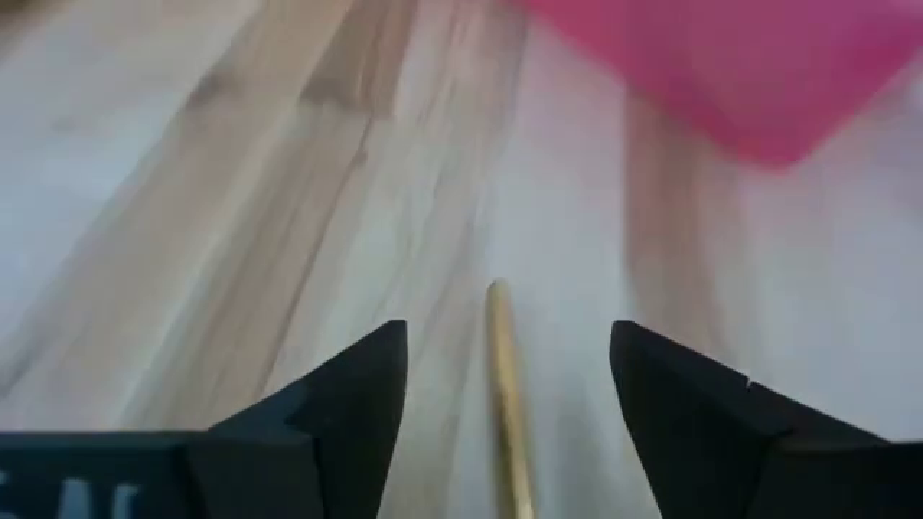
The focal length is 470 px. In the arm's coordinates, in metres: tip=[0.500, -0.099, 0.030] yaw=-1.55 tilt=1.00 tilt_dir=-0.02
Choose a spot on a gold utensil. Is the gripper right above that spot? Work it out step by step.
Gold utensil: pixel (506, 404)
Going straight down, the gripper lands at: (500, 384)
Offset right in the picture ≈ 0.002 m
Offset up in the picture ≈ -0.006 m
Picture right, in the arm's axes = (cos(yaw), sin(yaw)) = (cos(-1.55), sin(-1.55)) = (0.021, -1.000)
Picture up, in the arm's axes = (-sin(yaw), cos(yaw)) = (1.000, 0.021)
Move = offset right × picture right + offset up × picture up = 0.002 × (0.021, -1.000) + (-0.006) × (1.000, 0.021) = (-0.006, -0.002) m
Goal = tip + move = (0.500, -0.099) + (-0.006, -0.002) = (0.494, -0.101) m
Distance to move = √((-0.006)² + (-0.002)²) = 0.006 m
Lined up (within 0.02 m)? 0.006 < 0.02, so yes
